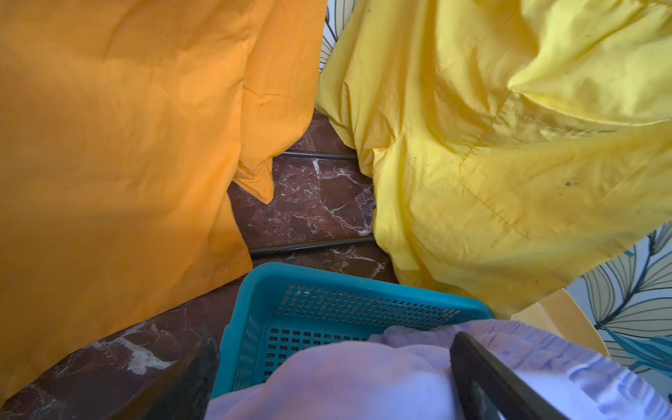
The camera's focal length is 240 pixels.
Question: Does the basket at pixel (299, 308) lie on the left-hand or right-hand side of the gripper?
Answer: left

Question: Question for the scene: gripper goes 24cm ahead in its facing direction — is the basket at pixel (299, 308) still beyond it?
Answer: No.

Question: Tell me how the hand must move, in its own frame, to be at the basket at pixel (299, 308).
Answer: 4.7cm left / 16.1cm down / 15.8cm forward.

